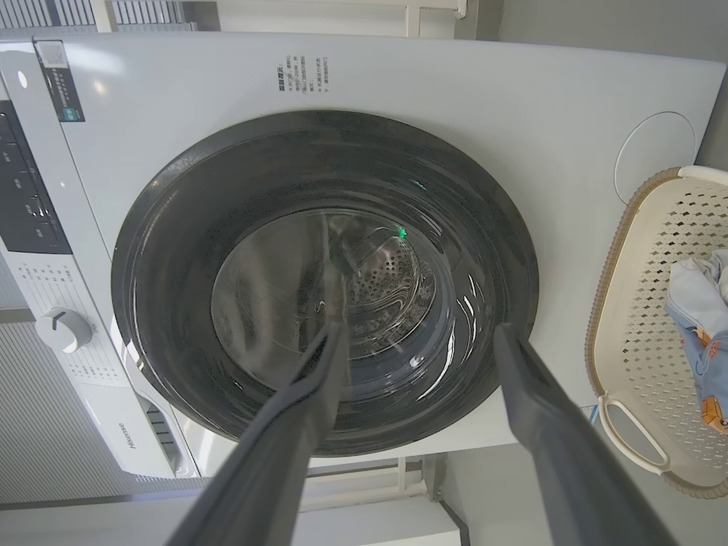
breadth of the dial	5 centimeters
viewer distance to the dial	40 centimeters
